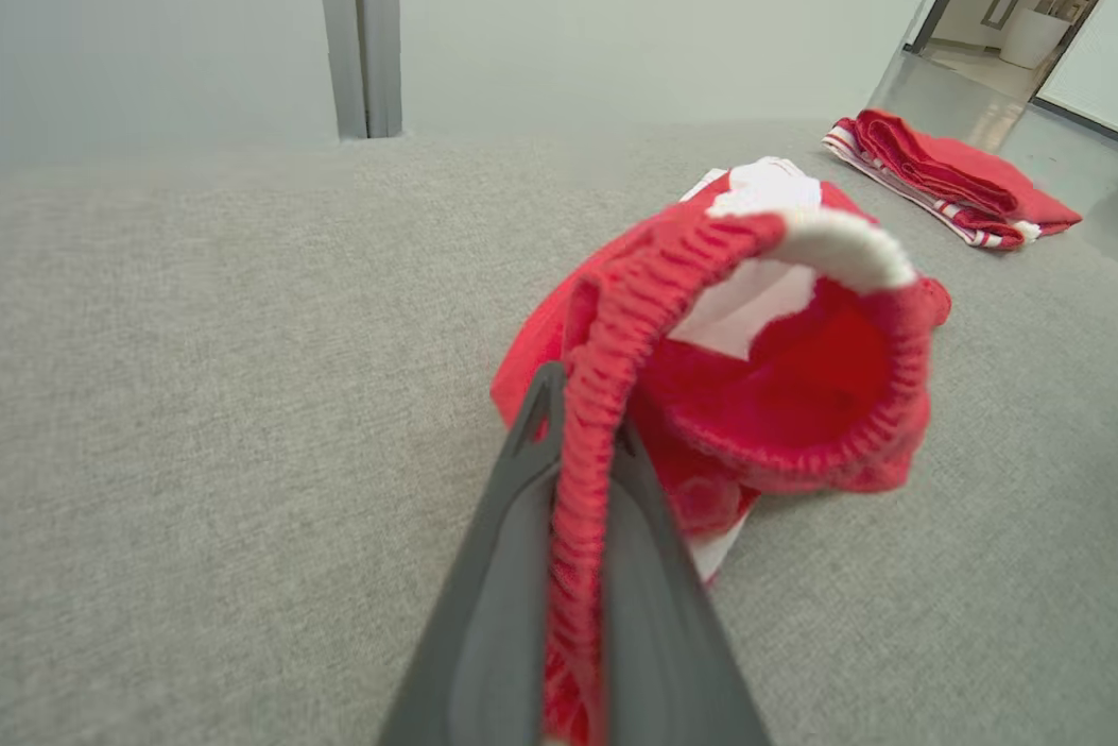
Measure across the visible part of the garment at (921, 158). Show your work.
Actual size ≈ 16.2 cm
Edges: (857, 115), (1037, 236)
Size in the image = sqrt((1037 - 857)^2 + (236 - 115)^2) = 217 px
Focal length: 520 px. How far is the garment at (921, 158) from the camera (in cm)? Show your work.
Depth = focal length * actual size / size in the image = 520 * 16.2 / 217 = 38.8 cm
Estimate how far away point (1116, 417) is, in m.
0.260
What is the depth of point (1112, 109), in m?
2.897
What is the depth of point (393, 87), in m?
0.602
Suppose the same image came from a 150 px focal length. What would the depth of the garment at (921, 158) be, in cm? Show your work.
Depth = focal length * actual size / size in the image = 150 * 16.2 / 217 = 11.2 cm
